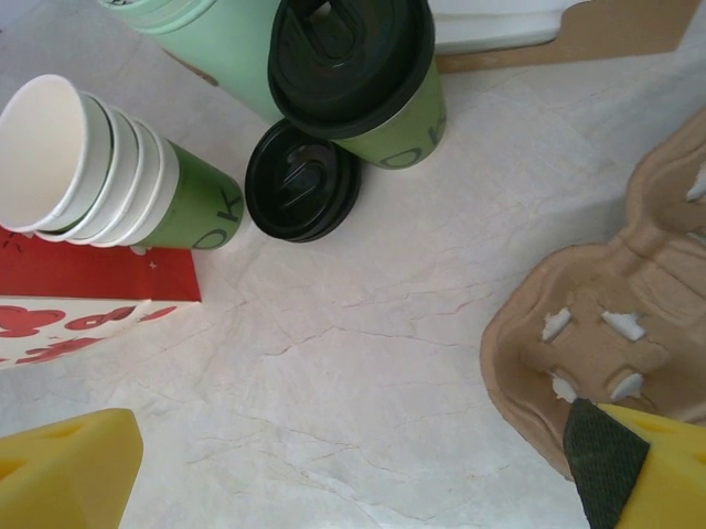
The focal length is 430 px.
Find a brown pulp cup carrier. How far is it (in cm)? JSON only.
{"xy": [603, 324], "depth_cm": 25.0}
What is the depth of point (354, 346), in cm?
31.4
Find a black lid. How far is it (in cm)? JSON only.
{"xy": [302, 181], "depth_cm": 32.1}
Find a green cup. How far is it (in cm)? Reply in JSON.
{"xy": [202, 219], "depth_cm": 30.9}
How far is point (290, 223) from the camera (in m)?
0.318
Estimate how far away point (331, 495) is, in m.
0.309
